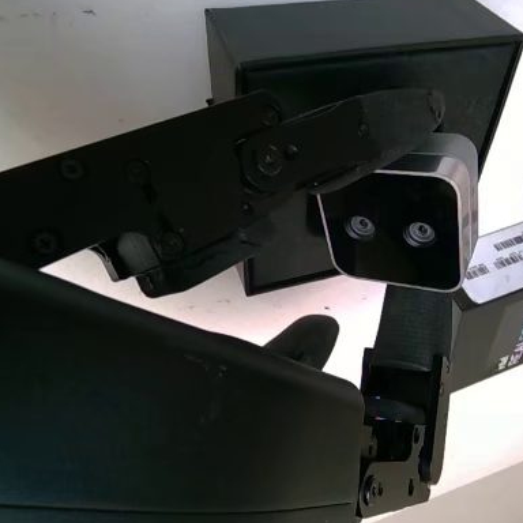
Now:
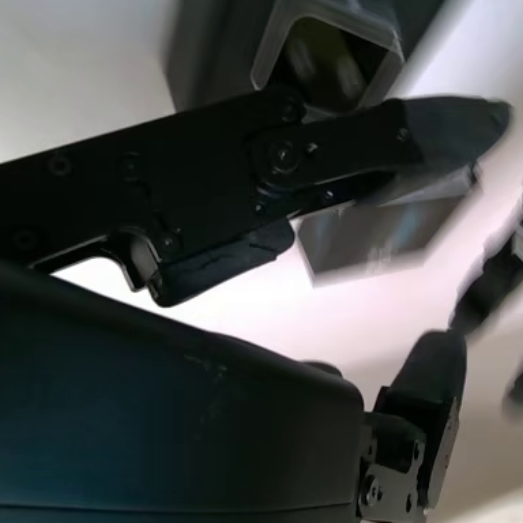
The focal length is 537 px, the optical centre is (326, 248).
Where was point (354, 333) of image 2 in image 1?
[514, 422]
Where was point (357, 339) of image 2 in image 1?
[520, 428]
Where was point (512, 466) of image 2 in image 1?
out of view
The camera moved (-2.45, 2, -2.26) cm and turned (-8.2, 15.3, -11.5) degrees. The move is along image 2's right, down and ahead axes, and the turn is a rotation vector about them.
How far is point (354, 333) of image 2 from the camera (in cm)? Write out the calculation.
In image 1: (514, 422)
Lens distortion: small
With the camera's turn undone = (514, 422) rotated by (8.2, -15.3, 11.5) degrees = (333, 352)
Parallax in x = 333 − 354 = -21 px
Pixels from centre = 333 − 326 = 7 px
Depth = (focal length × move right − pixels from centre × move ahead) ÷ parallax = (537 × (-2.45) − 7 × (-2.26)) ÷ (-21) = (-1315.65 − (-15.82)) ÷ (-21) = -1299.83 ÷ (-21) = 61.9 cm
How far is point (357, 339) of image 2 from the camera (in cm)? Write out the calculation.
In image 1: (520, 428)
Lens distortion: small
With the camera's turn undone = (520, 428) rotated by (8.2, -15.3, 11.5) degrees = (337, 358)
Parallax in x = 337 − 357 = -20 px
Pixels from centre = 337 − 326 = 11 px
Depth = (focal length × move right − pixels from centre × move ahead) ÷ parallax = (537 × (-2.45) − 11 × (-2.26)) ÷ (-20) = (-1315.65 − (-24.86)) ÷ (-20) = -1290.79 ÷ (-20) = 64.5 cm
